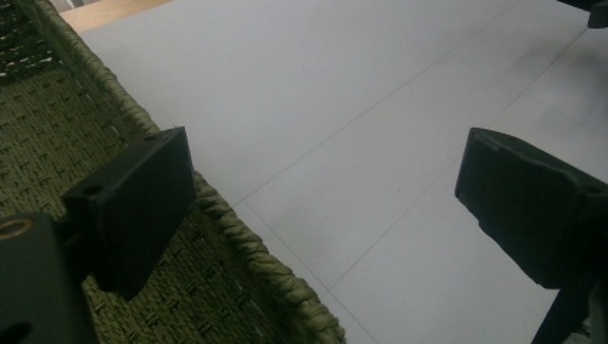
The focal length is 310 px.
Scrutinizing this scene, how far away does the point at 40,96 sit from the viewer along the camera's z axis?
0.284 meters

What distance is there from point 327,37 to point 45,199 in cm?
31.6

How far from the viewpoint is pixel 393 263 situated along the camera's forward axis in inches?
8.51

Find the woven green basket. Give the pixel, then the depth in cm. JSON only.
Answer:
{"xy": [237, 237], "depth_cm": 9.4}

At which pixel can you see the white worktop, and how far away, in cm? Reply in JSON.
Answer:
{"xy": [344, 108], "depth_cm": 30.1}

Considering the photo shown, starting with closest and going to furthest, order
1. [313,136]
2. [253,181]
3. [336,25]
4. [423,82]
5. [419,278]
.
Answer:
1. [419,278]
2. [253,181]
3. [313,136]
4. [423,82]
5. [336,25]

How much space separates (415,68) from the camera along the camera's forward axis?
345 mm

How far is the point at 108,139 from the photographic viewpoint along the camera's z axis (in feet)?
0.857

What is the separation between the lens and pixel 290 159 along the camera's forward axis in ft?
0.859

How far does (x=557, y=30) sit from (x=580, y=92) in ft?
0.425

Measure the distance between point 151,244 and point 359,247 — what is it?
16.9cm

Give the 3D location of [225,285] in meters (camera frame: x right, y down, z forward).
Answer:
(-0.050, 0.073, 0.198)

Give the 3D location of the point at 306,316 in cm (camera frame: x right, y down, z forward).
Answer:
(0.1, 3.9, 8.4)

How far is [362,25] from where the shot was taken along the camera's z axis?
390 mm

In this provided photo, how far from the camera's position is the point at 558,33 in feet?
1.350

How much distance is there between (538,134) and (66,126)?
1.425ft

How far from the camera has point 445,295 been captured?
205mm

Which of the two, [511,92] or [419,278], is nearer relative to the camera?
[419,278]

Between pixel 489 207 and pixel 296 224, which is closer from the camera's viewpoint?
pixel 489 207
